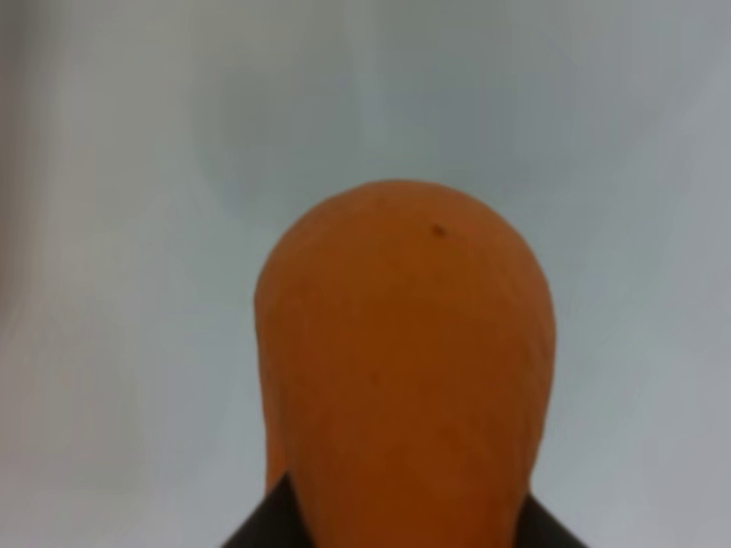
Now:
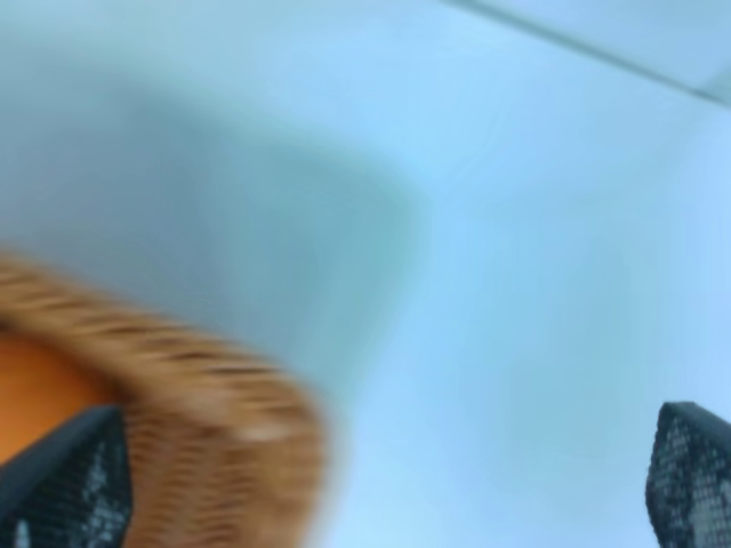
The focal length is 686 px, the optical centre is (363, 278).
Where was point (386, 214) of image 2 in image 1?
out of view
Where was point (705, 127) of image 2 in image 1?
out of view
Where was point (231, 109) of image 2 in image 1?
out of view
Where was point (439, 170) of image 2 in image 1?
out of view
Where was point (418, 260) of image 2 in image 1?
out of view
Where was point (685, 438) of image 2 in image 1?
on the gripper
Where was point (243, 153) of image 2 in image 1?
out of view
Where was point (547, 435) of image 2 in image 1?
[262, 139]
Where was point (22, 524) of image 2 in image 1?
on the gripper
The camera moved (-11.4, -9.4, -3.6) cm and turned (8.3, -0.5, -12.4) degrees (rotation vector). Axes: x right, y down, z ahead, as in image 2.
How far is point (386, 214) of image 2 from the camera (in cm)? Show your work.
Match in image 1: out of view, so can't triangulate
Depth ≈ 32.7 cm
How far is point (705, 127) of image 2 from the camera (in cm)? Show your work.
Match in image 1: out of view, so can't triangulate
Depth ≈ 32.0 cm
